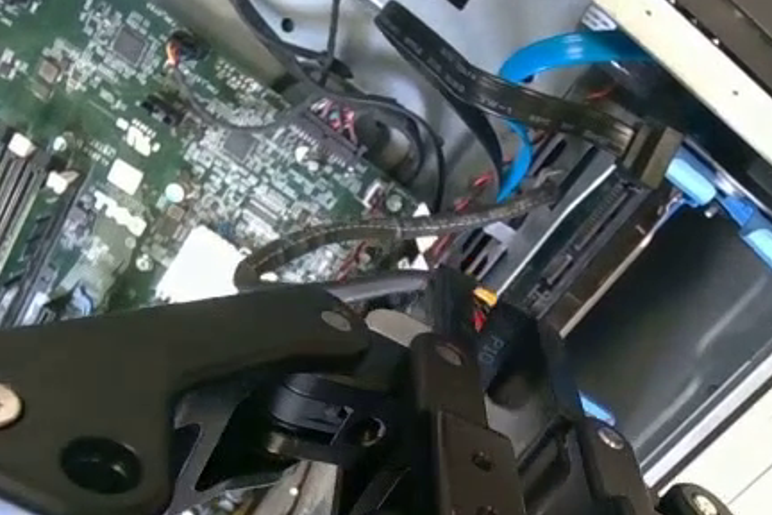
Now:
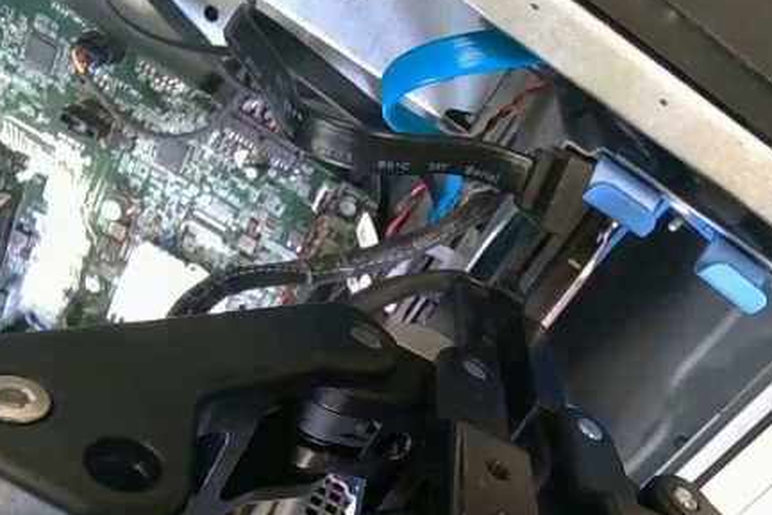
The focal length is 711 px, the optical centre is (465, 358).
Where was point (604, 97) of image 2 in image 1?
[692, 86]
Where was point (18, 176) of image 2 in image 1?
[89, 156]
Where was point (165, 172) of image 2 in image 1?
[228, 162]
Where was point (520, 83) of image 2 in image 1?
[595, 81]
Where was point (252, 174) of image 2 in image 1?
[314, 167]
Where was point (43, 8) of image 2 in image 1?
[139, 7]
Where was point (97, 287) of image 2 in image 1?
[146, 266]
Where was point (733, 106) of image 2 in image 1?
out of view
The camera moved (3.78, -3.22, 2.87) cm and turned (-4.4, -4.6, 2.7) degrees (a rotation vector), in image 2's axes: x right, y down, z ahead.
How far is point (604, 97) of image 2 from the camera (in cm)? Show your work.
In image 1: (692, 86)
Lens distortion: small
Without the rotation = (692, 86) rotated by (4.4, 4.6, -2.7) degrees = (750, -1)
Disparity in x = 750 - 604 = 146 px
Pixels from centre = 750 - 465 = 285 px
Depth = (focal length * move right - pixels from centre * move ahead) / disparity = (711 * 3.78 - 285 * 2.87) / 146 = (2687.58 - 817.95) / 146 = 1869.63 / 146 = 12.8 cm
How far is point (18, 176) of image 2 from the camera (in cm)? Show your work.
In image 1: (89, 156)
Lens distortion: small
Without the rotation = (89, 156) rotated by (4.4, 4.6, -2.7) degrees = (141, 121)
Disparity in x = 141 - 18 = 123 px
Pixels from centre = 141 - 465 = -324 px
Depth = (focal length * move right - pixels from centre * move ahead) / disparity = (711 * 3.78 - (-324) * 2.87) / 123 = (2687.58 - (-929.88)) / 123 = 3617.46 / 123 = 29.4 cm
